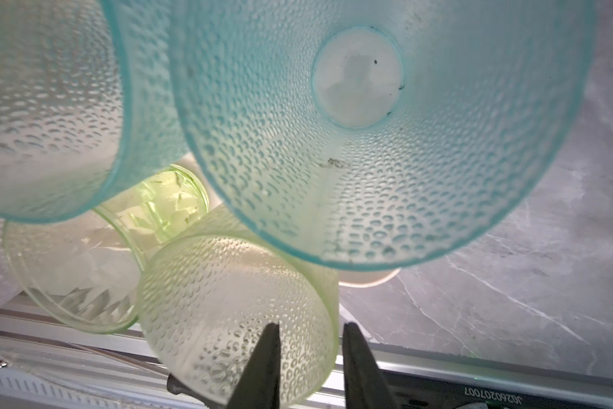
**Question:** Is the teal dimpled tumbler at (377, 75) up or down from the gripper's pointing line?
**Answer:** up

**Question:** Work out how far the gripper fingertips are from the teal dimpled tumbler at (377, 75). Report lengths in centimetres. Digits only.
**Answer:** 12.3

